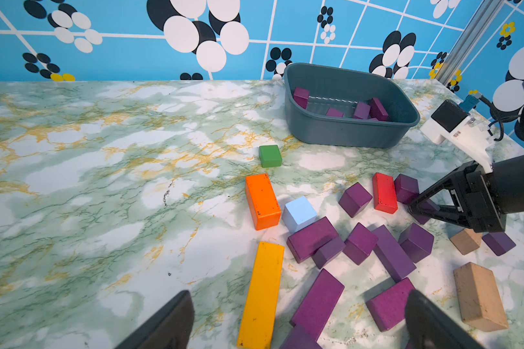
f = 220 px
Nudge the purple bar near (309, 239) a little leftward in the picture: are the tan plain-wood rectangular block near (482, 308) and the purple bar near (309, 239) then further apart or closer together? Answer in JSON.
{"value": "further apart"}
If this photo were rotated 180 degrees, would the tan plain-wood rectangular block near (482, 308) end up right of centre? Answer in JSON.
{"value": "no"}
